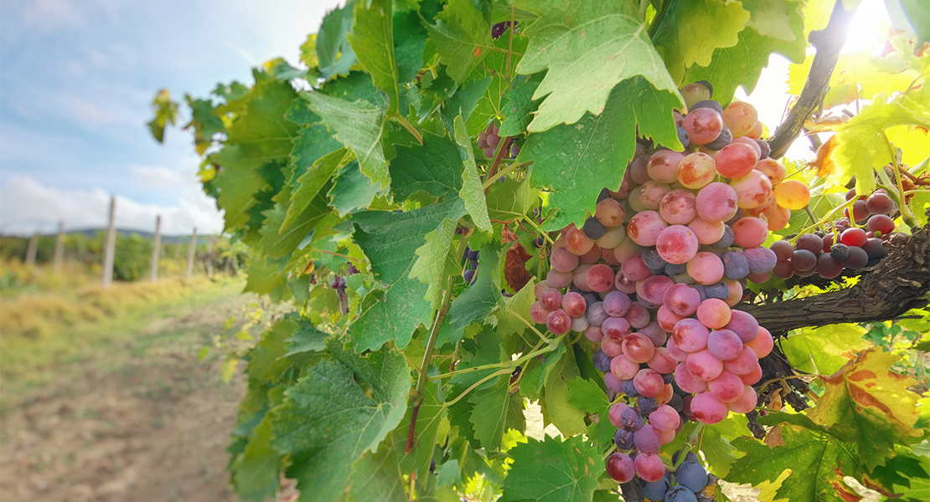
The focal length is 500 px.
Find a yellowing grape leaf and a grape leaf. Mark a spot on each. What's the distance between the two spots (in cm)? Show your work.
Yellowing grape leaf: pixel (870, 407), depth ≈ 39.4 cm
Grape leaf: pixel (598, 149), depth ≈ 29.7 cm
Gap across the image ≈ 30.3 cm
Depth gap = 39.4 − 29.7 = 9.7 cm
Total distance = √(gap across the image² + depth gap²) = √(30.3² + 9.7²) = 31.8 cm
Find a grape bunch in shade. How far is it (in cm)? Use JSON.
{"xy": [673, 281], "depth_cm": 34.4}
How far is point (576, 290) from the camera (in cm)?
40.3
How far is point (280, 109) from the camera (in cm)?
29.7
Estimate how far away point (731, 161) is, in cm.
31.0
